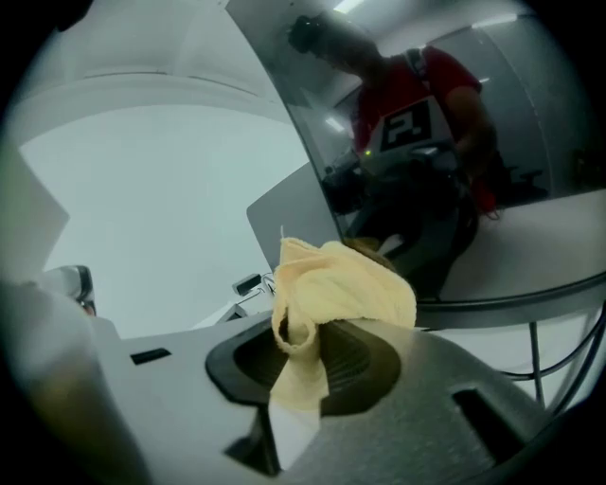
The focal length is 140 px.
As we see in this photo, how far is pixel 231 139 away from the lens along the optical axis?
1265 mm

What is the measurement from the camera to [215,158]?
1111 mm

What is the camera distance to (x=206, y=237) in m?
0.960

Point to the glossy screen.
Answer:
[472,105]

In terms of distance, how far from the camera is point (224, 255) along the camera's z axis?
1036 millimetres

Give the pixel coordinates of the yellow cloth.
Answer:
[343, 283]

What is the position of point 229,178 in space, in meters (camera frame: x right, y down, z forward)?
(-0.691, -0.562, 1.191)

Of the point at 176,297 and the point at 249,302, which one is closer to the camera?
the point at 249,302

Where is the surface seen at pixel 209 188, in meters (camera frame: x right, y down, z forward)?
(-0.790, -0.418, 1.040)

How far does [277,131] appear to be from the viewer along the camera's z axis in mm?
1865

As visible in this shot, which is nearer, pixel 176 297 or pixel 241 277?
pixel 176 297

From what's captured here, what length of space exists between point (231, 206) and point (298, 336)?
1.292 meters

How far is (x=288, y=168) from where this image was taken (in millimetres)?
1834

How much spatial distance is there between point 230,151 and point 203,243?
3.249ft

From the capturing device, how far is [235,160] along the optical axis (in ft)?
4.155

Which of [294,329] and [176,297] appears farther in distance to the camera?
[176,297]

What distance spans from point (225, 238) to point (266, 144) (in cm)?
135.3

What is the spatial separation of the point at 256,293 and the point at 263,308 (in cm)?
8.4

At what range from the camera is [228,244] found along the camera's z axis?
3.534 feet
